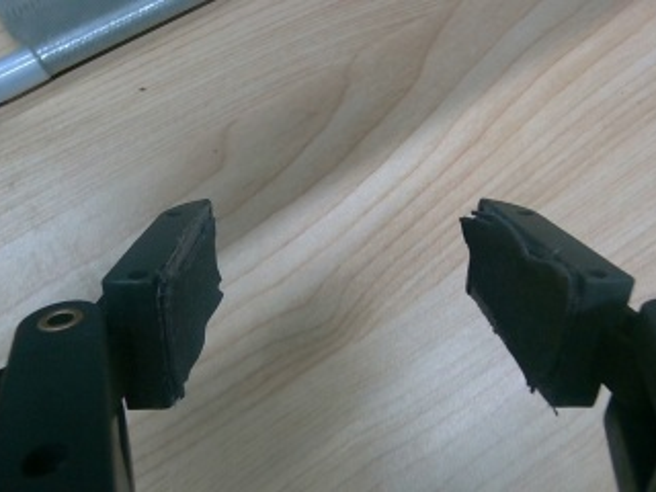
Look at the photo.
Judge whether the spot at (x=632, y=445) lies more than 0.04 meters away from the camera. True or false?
True.
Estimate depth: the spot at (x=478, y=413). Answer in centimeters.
14.0 centimeters.
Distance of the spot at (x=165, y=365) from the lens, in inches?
3.0 inches.
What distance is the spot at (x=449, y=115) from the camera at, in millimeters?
166 millimeters.
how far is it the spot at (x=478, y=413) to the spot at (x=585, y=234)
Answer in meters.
0.074 meters.
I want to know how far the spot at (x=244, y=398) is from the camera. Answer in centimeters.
13.3 centimeters.
